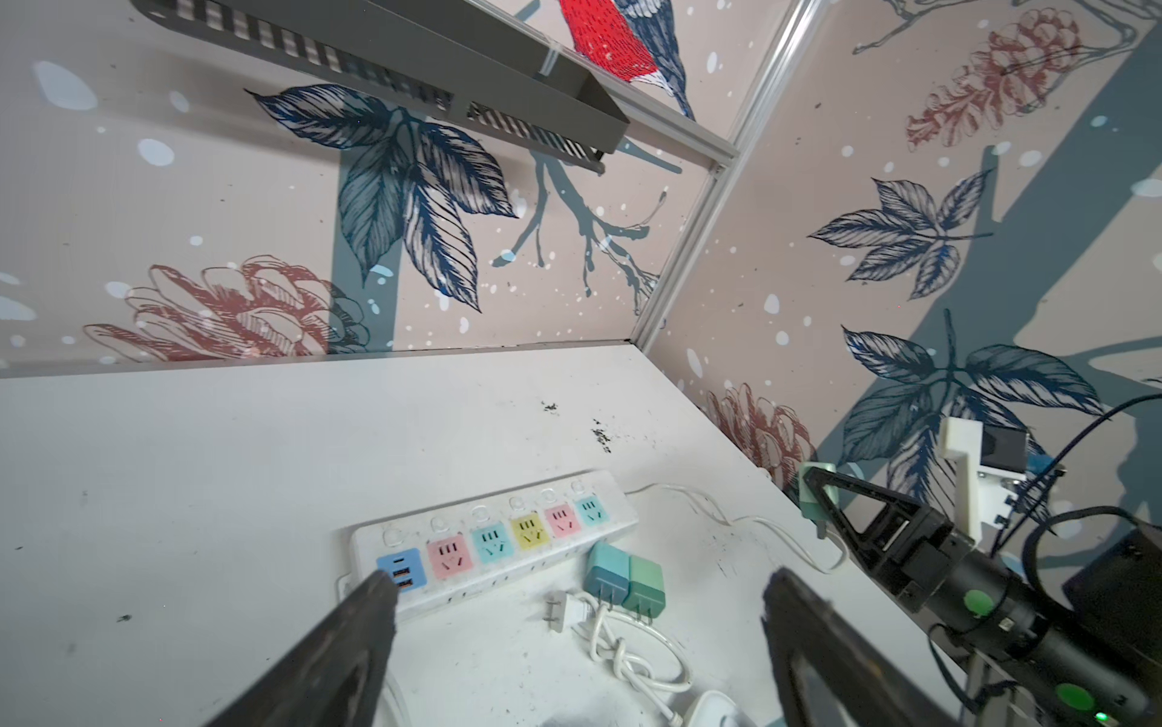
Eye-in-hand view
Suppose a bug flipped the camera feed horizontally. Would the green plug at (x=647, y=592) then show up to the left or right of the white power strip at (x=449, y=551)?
left
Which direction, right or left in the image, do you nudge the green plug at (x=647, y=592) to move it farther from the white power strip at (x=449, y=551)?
right
